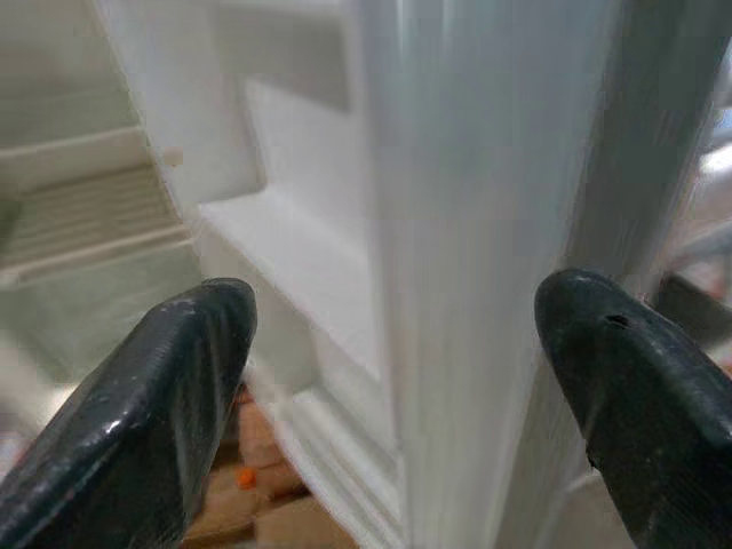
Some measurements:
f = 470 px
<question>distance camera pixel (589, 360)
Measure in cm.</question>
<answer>8.0 centimeters</answer>
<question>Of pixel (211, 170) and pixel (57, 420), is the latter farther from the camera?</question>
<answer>no</answer>
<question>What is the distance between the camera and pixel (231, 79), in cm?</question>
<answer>43.7 centimeters</answer>
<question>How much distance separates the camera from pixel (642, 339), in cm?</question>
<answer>7.0 centimeters</answer>
